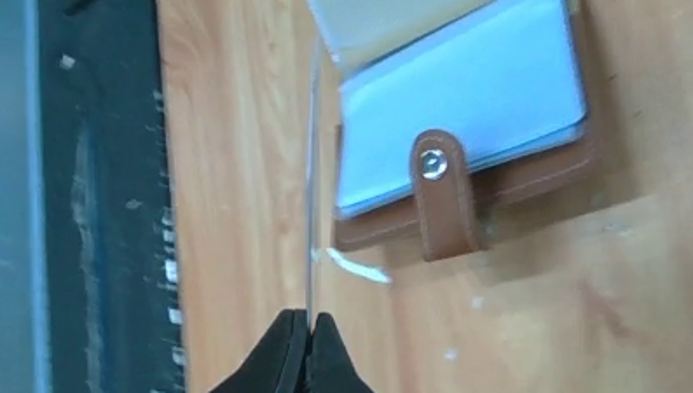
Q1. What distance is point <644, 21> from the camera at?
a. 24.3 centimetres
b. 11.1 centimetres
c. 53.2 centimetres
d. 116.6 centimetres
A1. a

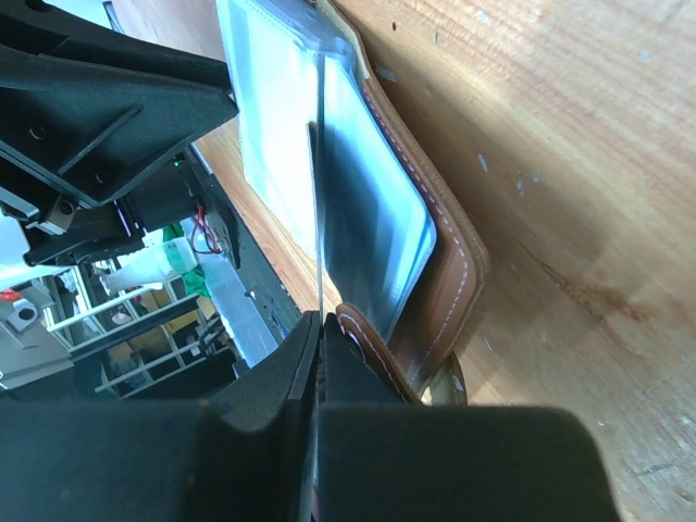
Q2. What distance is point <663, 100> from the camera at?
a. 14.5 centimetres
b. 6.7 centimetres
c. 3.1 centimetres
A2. b

